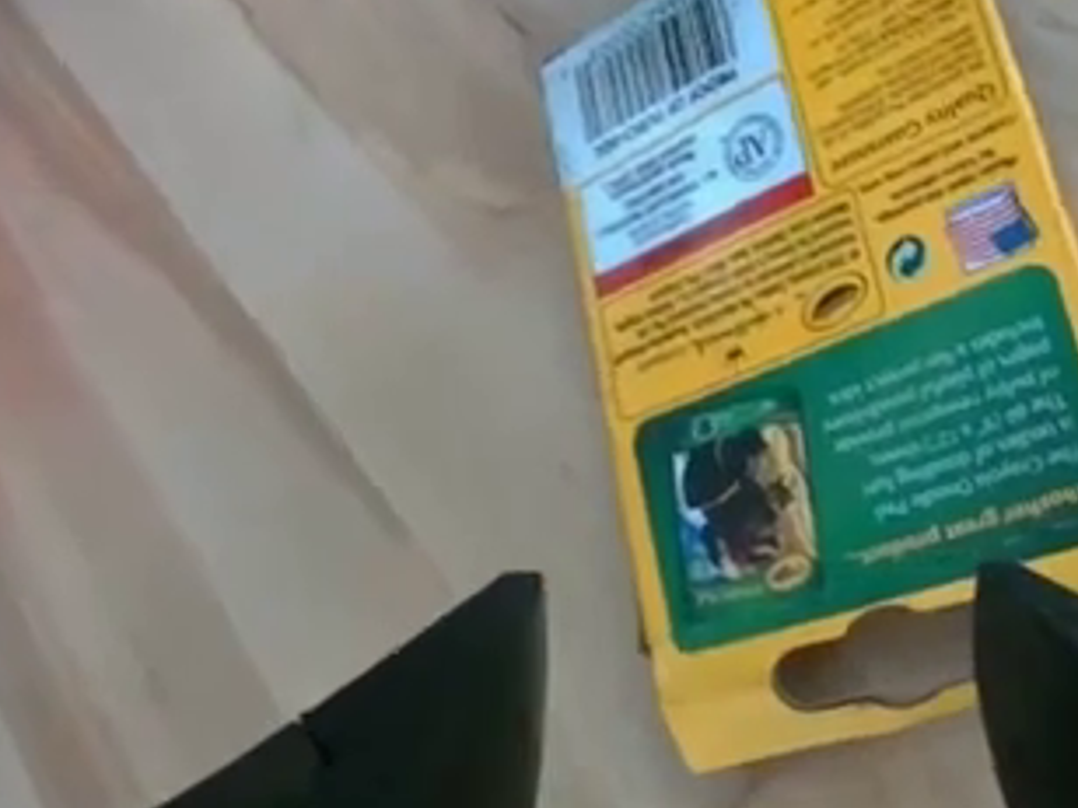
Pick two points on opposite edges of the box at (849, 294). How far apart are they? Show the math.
Physical span: about 6.9 cm
Opposite edges: (599, 372), (1070, 226)
Span in the image = sqrt((1070 - 599)^2 + (372 - 226)^2) = 493 px
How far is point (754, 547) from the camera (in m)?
0.150
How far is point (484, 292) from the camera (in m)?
0.200
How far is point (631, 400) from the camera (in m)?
0.165
